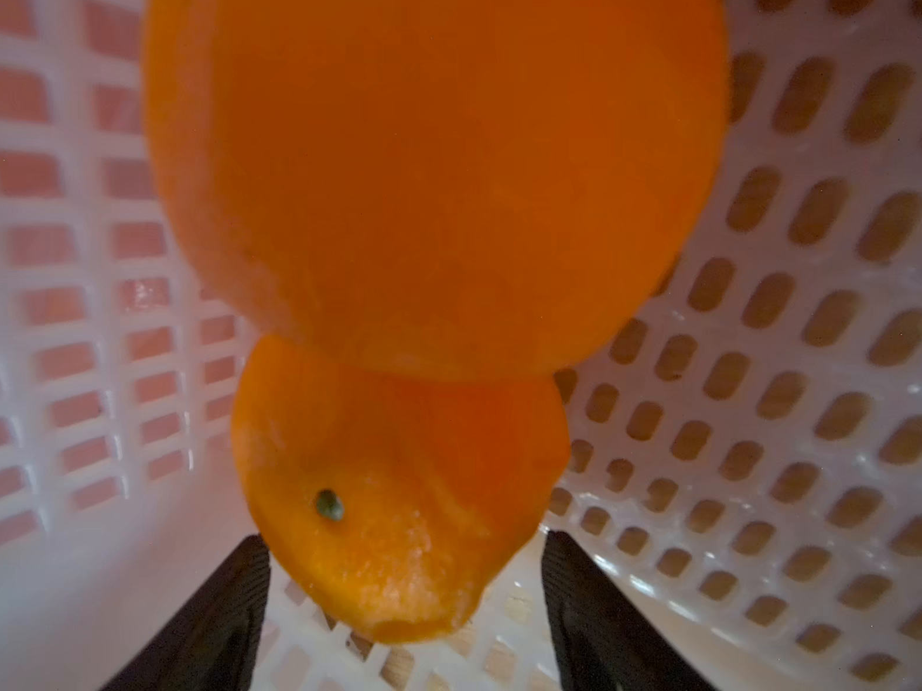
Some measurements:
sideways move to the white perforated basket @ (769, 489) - 3.1 in right
